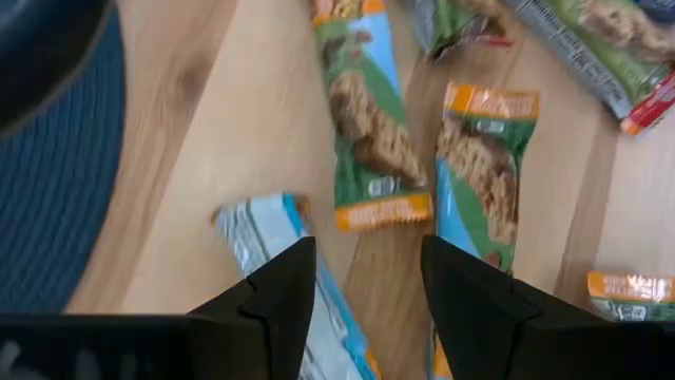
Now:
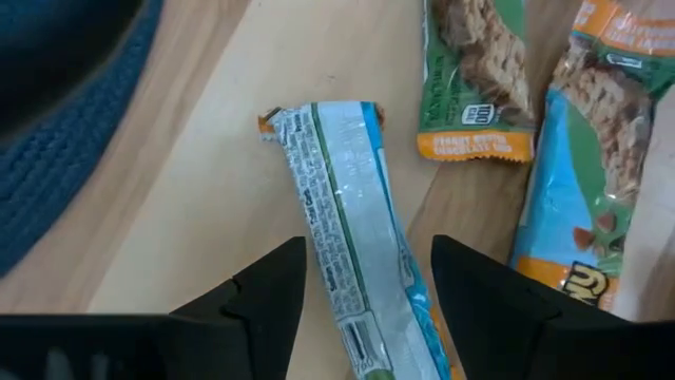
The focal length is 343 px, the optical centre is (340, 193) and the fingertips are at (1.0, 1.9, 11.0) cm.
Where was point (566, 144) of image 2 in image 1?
[454, 201]
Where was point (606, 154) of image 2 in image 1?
[486, 205]
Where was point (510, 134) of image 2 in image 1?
[411, 197]
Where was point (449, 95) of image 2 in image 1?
[353, 177]
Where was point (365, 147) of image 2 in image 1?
[289, 231]
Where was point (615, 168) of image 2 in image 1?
[494, 215]
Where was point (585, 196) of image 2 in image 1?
[474, 242]
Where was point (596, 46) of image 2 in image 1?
[466, 118]
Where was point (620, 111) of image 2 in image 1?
[490, 169]
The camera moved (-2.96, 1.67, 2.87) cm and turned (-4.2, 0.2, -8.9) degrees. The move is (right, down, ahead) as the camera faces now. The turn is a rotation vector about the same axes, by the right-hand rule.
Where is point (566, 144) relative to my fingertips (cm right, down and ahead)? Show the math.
Same point in image 1: (454, 201)
Lens distortion: small
With the camera's turn undone = (454, 201) rotated by (4.2, -0.2, 8.9) degrees = (452, 193)
Disparity in x = 452 - 566 = -114 px
Pixels from centre = 452 - 340 = 112 px
Depth = (focal length · move right - pixels from centre · move ahead) / disparity = (343 · (-2.96) - 112 · 2.87) / (-114) = (-1015.28 - 321.44) / (-114) = -1336.72 / (-114) = 11.7 cm
Right of the camera = (x - centre x) · depth / focal length = (566 - 340) · 11.7 / 343 = 7.7 cm
Down from the camera = (y - centre y) · depth / focal length = (144 - 193) · 11.7 / 343 = -1.7 cm
Offset = (right, down, depth) - fingertips = (7.7, -1.7, 11.7) - (1.0, 1.9, 11.0) = (6.7, -3.6, 0.7) cm
Between the fingers? no
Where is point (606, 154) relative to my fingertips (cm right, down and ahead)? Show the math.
Same point in image 1: (486, 205)
Lens distortion: small
With the camera's turn undone = (486, 205) rotated by (4.2, -0.2, 8.9) degrees = (483, 202)
Disparity in x = 483 - 606 = -123 px
Pixels from centre = 483 - 340 = 143 px
Depth = (focal length · move right - pixels from centre · move ahead) / disparity = (343 · (-2.96) - 143 · 2.87) / (-123) = (-1015.28 - 410.41) / (-123) = -1425.69 / (-123) = 11.6 cm
Right of the camera ≈ 9.2 cm
Down from the camera ≈ -1.3 cm
Offset = (right, down, depth) - fingertips = (9.2, -1.3, 11.6) - (1.0, 1.9, 11.0) = (8.2, -3.2, 0.6) cm
Between the fingers? no
